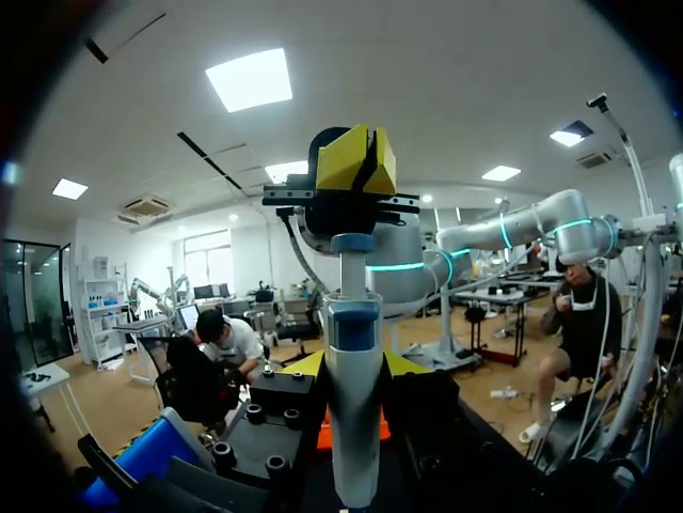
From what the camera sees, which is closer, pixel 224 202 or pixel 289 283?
pixel 224 202

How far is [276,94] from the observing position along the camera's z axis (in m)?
1.334

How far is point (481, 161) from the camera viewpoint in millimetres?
2921

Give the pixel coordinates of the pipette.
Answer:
[353, 428]

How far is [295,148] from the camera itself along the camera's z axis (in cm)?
233.9

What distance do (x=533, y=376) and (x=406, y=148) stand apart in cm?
300.6

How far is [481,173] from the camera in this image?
342.6 centimetres

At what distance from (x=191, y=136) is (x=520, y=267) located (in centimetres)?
665.8

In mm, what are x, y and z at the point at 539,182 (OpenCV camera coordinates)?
(4104, -1879, 3446)

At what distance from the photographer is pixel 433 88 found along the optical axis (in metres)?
1.433

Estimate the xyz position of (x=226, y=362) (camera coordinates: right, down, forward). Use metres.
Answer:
(-1.001, 0.757, 1.494)

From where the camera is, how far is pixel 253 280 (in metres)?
5.028

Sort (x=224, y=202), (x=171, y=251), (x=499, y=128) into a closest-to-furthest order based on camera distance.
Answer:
(x=499, y=128) → (x=224, y=202) → (x=171, y=251)

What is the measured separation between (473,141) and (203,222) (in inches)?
200.21

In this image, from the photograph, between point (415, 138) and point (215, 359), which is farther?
point (415, 138)

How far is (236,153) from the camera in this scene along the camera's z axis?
213.9 cm

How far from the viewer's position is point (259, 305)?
2.902 metres

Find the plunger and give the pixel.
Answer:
(352, 244)

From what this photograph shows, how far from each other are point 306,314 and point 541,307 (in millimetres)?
4418
